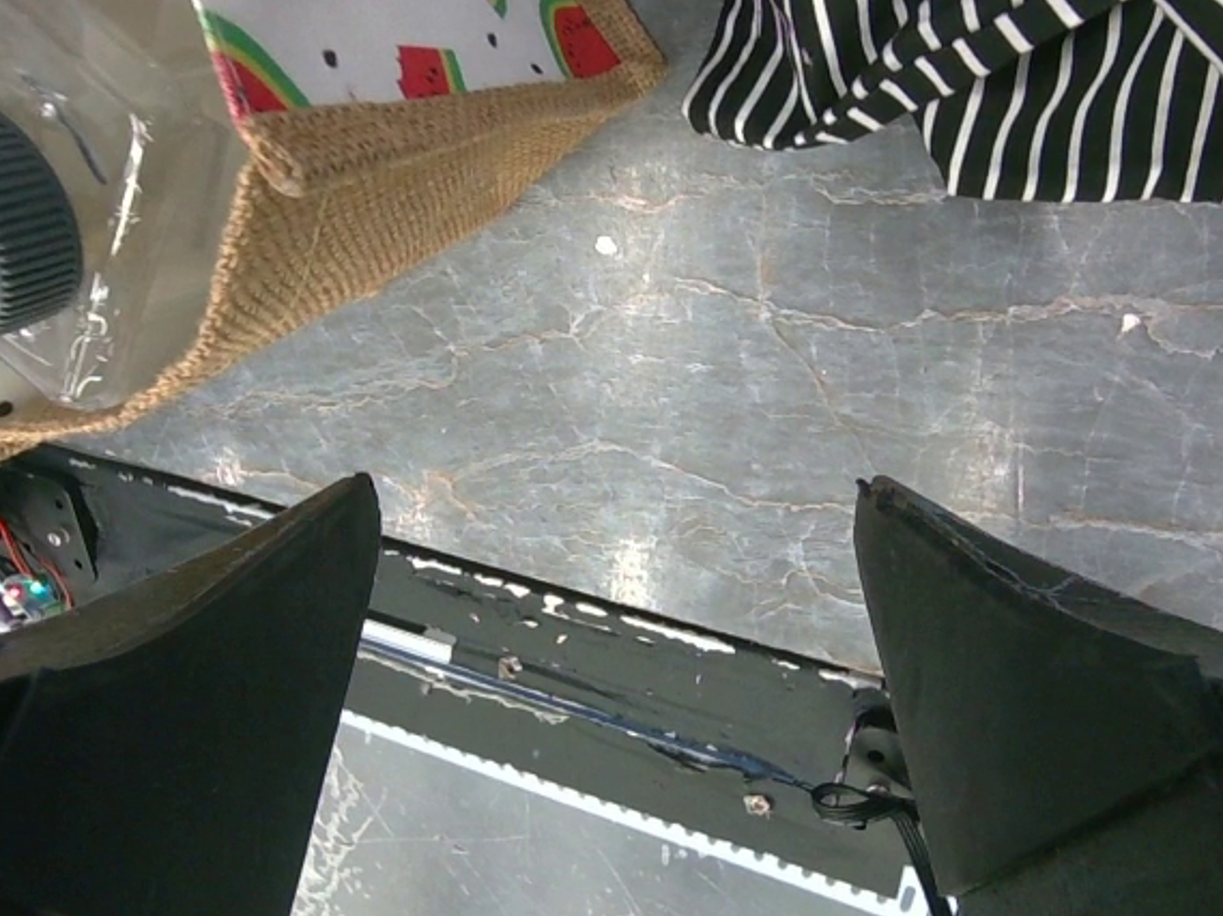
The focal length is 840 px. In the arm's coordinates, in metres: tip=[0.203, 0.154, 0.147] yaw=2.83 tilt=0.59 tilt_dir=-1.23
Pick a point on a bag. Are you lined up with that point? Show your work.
Bag: pixel (486, 138)
Spot straight below the gripper: (779, 295)
Gap right in the image ≈ -0.046 m
Gap up in the image ≈ 0.057 m
Image right, in the arm's axes = (cos(yaw), sin(yaw)) = (cos(2.83), sin(2.83)) = (-0.952, 0.307)
Image up, in the arm's axes = (-sin(yaw), cos(yaw)) = (-0.307, -0.952)
Move = gap right × image right + gap up × image up = -0.046 × (-0.952, 0.307) + 0.057 × (-0.307, -0.952) = (0.026, -0.068) m
New position = tip + move = (0.203, 0.154) + (0.026, -0.068) = (0.229, 0.086) m
Length of the move = √(0.026² + (-0.068)²) = 0.073 m
Lined up (within 0.02 m)? 0.073 ≥ 0.02, so no
